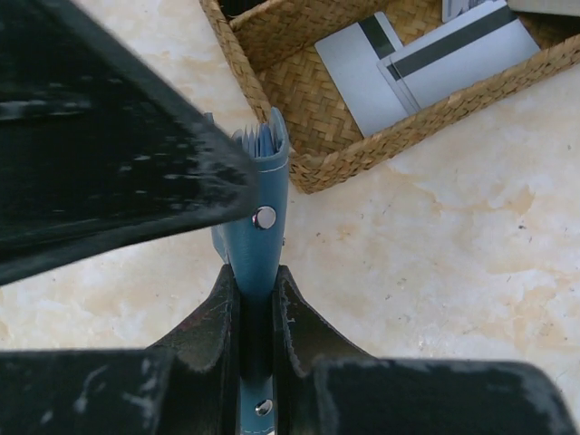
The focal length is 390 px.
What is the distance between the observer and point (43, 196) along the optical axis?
57 millimetres

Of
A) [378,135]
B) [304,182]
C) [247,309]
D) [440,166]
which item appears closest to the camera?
[247,309]

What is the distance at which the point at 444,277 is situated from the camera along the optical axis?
0.839 ft

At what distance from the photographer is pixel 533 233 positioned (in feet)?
0.83

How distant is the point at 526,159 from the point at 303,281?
0.546ft

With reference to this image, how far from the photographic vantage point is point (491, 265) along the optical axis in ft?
0.83

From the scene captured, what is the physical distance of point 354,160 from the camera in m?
0.23

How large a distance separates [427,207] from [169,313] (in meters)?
0.19

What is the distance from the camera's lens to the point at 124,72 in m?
0.06

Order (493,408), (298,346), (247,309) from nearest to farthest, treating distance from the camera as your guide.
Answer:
(493,408) < (298,346) < (247,309)

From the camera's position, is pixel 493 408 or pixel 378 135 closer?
pixel 493 408

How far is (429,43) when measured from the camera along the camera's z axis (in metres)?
0.27

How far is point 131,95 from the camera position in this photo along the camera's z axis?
0.06 metres

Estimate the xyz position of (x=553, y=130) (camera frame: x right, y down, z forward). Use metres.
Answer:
(0.172, -0.056, 0.262)

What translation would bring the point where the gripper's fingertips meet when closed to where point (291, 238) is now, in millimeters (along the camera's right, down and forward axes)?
(12, -7, 121)

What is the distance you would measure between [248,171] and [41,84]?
37 millimetres

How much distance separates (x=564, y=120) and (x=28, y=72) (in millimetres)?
304

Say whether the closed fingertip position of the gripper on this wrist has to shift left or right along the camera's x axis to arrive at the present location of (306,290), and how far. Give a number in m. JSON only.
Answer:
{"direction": "right", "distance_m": 0.022}

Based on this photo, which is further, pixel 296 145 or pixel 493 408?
pixel 296 145

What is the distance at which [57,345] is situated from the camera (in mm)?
275

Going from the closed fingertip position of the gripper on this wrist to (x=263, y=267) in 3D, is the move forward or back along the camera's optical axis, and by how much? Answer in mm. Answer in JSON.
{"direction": "back", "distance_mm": 39}

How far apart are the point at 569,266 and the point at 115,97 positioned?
0.921 ft

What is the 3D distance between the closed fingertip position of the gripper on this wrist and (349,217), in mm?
131

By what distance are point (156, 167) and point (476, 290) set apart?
24.0cm

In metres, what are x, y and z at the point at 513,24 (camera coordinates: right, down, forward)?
(0.149, -0.129, 0.268)

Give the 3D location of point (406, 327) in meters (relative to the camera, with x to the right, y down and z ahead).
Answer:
(0.074, 0.071, 0.254)
